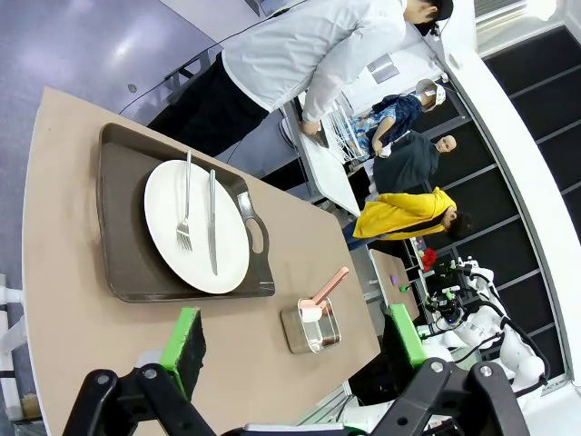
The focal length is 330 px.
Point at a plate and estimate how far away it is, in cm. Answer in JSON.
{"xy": [166, 182], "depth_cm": 53.2}
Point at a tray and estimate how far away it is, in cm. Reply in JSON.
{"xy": [140, 277], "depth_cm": 43.5}
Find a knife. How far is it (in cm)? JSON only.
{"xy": [212, 173], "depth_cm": 64.5}
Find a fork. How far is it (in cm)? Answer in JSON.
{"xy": [182, 231], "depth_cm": 53.2}
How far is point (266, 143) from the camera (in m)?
3.160
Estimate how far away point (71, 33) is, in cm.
141.7
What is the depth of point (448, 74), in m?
3.599
